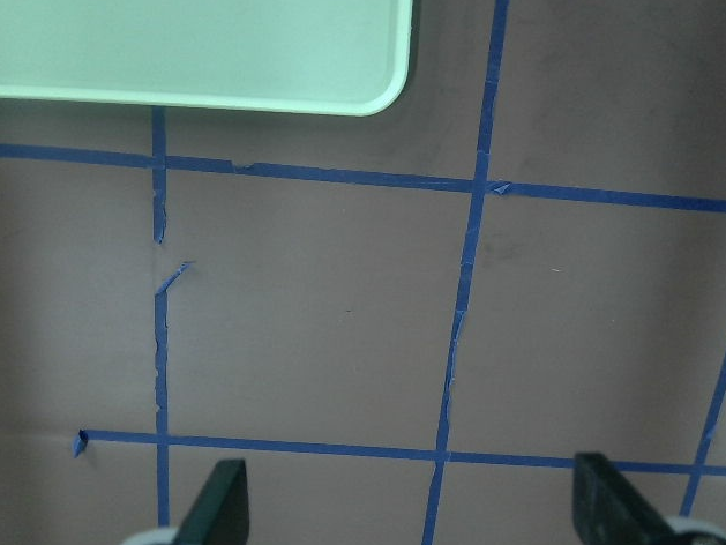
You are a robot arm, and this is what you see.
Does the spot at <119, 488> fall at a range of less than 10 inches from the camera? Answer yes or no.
No
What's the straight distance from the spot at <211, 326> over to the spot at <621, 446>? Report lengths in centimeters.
Approximately 37.3 centimeters
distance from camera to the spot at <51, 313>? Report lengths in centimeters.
Approximately 43.2 centimeters
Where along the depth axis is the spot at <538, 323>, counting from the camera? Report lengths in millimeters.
Approximately 443 millimeters
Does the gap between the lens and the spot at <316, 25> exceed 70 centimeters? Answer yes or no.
No
